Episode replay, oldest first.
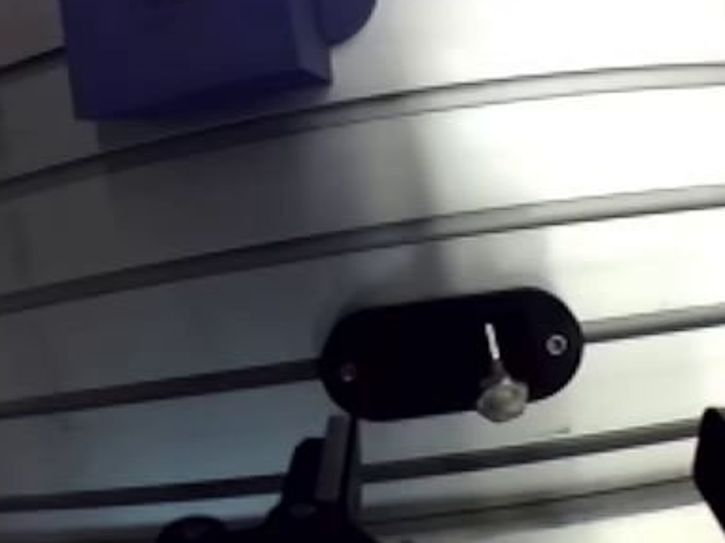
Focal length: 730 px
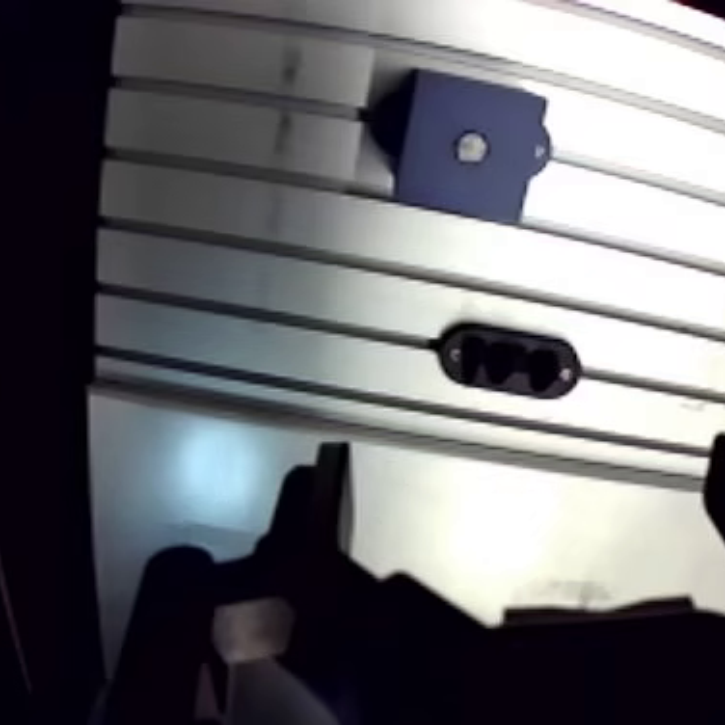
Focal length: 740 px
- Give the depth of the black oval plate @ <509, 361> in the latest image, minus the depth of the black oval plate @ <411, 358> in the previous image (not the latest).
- 23.3 cm
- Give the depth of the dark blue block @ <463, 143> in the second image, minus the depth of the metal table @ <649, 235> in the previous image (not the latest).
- 12.0 cm
